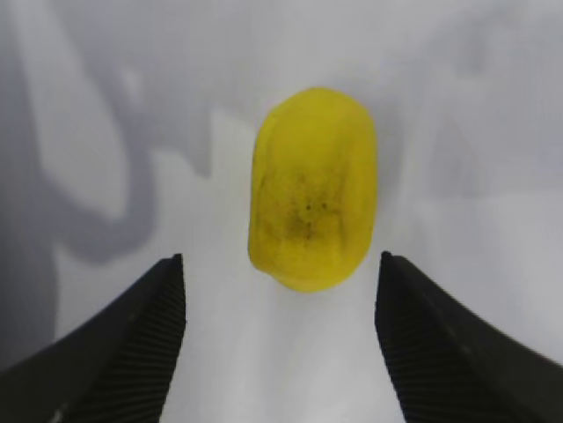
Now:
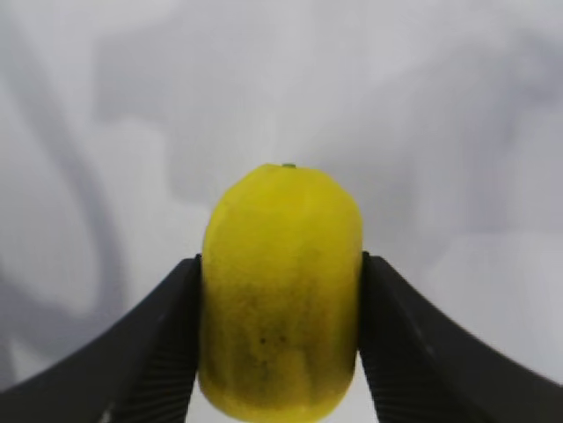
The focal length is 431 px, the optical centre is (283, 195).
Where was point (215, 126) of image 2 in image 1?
[250, 34]
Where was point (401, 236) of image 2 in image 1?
[413, 145]
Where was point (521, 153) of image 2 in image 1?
[520, 76]
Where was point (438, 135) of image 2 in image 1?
[451, 55]
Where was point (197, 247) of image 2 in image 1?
[228, 147]
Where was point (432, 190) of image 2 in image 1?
[442, 105]
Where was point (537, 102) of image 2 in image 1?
[537, 31]
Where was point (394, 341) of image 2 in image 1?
on the gripper
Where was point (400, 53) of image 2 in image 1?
out of view
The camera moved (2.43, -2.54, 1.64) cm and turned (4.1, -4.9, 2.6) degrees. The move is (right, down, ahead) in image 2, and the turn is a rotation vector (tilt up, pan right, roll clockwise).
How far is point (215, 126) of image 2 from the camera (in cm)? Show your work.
Same point in image 1: (250, 34)
Lens distortion: small
With the camera's turn undone = (250, 34) rotated by (-4.1, 4.9, -2.6) degrees = (281, 70)
Shift in x = 281 − 215 = 66 px
Pixels from centre = 281 − 283 = -2 px
Depth = (focal length × move right − pixels from centre × move ahead) ÷ shift = (431 × 2.43 − (-2) × 1.64) ÷ 66 = (1047.33 − (-3.28)) ÷ 66 = 1050.61 ÷ 66 = 15.9 cm
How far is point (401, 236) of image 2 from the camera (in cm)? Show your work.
Same point in image 1: (413, 145)
Lens distortion: small
With the camera's turn undone = (413, 145) rotated by (-4.1, 4.9, -2.6) degrees = (452, 168)
Shift in y = 168 − 236 = -68 px
Pixels from centre = 168 − 195 = -27 px
Depth = (focal length × move down − pixels from centre × move ahead) ÷ shift = (431 × (-2.54) − (-27) × 1.64) ÷ (-68) = (-1094.74 − (-44.28)) ÷ (-68) = -1050.46 ÷ (-68) = 15.4 cm
